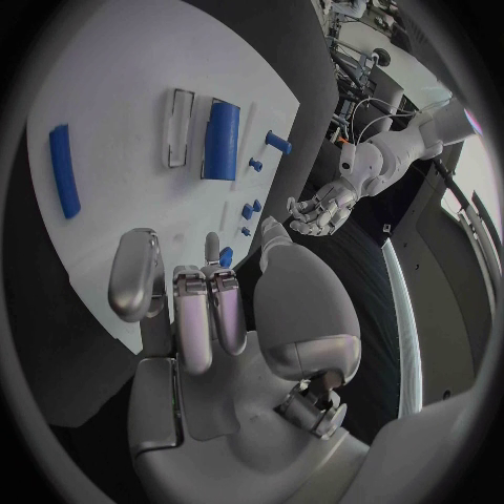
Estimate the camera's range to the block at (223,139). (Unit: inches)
about 4.4 inches

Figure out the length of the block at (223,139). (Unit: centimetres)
about 5.9 centimetres

